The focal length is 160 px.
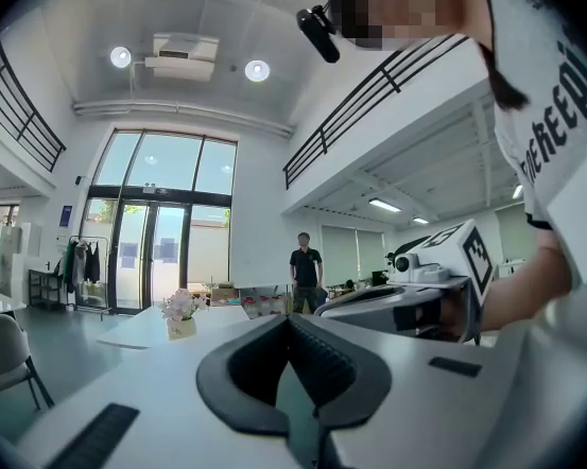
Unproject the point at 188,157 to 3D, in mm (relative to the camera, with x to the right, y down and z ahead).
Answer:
(-2467, -1855, 3151)

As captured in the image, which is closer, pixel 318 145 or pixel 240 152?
pixel 318 145

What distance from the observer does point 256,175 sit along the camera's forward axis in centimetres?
360.6

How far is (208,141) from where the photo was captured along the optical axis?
11.289ft

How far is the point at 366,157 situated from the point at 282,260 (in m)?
2.593

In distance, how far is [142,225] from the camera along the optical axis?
253.0 cm

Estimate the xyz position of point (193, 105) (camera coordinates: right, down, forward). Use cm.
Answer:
(-218.1, -292.1, 262.4)

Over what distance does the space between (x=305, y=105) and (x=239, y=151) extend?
197.4 cm

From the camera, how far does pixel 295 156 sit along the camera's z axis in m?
3.543

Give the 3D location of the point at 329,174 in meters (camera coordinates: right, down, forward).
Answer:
(0.573, -0.949, 2.422)

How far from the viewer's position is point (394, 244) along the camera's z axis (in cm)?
551.4

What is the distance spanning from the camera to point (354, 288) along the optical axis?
451.9cm

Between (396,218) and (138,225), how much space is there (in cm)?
715.1

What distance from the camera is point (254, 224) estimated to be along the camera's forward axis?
11.136 feet

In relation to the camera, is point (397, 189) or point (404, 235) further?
point (404, 235)

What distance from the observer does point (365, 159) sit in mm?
1928

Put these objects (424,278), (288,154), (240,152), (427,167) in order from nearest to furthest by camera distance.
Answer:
(424,278), (427,167), (240,152), (288,154)

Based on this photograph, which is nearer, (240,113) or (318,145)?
(318,145)

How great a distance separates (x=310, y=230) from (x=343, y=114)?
2678 millimetres

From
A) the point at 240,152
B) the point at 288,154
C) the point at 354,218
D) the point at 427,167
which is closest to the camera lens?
the point at 427,167

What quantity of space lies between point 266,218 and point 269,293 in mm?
1643

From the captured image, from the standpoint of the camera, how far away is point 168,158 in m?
2.911

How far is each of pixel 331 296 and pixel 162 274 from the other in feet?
12.866
